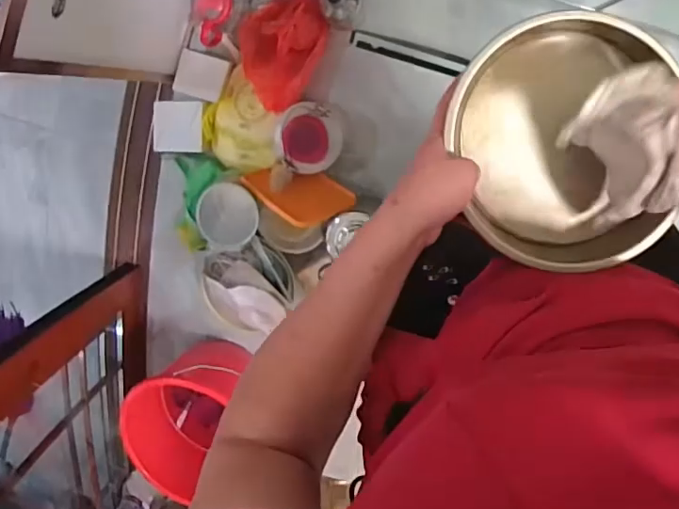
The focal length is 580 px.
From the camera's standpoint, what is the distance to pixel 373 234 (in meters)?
0.427

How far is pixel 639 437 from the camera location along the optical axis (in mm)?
196

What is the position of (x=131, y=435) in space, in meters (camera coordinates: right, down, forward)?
(-0.511, 0.420, 1.253)

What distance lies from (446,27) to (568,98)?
0.862m

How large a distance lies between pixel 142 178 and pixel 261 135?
39.0 centimetres

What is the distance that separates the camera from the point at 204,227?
1.265 m

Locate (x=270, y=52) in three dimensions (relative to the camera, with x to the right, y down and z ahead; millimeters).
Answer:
(-161, -401, 1154)

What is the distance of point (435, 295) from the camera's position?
0.500m

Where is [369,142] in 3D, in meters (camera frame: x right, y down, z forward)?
(0.065, -0.247, 1.280)

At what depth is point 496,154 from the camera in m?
0.511

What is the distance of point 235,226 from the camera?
122.4 centimetres

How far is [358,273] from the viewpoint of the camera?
1.393 feet

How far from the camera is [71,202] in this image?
4.782 ft

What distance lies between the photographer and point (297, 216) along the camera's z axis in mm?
1168
